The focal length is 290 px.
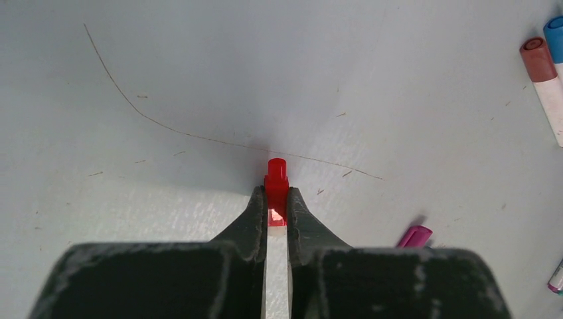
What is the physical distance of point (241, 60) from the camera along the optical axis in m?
0.123

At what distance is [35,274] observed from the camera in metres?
0.130

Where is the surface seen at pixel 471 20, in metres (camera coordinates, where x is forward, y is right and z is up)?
(0.156, 0.104, 0.077)

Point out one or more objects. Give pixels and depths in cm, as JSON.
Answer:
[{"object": "glossy red cap", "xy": [277, 179], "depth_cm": 13.7}]

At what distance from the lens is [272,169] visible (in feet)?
0.453

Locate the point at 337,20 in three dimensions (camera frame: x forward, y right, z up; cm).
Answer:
(13.0, 2.5, 6.4)

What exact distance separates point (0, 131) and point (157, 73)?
0.059m

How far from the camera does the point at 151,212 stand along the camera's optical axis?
13.8 cm

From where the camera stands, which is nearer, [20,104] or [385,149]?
[20,104]

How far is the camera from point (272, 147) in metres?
0.146

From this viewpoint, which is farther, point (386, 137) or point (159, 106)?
point (386, 137)

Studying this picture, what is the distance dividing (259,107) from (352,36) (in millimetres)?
56

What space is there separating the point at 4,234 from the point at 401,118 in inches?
7.90

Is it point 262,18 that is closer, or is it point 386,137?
point 262,18

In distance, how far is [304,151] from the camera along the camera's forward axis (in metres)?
0.154

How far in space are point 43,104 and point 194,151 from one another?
5.8cm

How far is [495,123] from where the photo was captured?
0.200 meters

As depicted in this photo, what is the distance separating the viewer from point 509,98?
0.194m
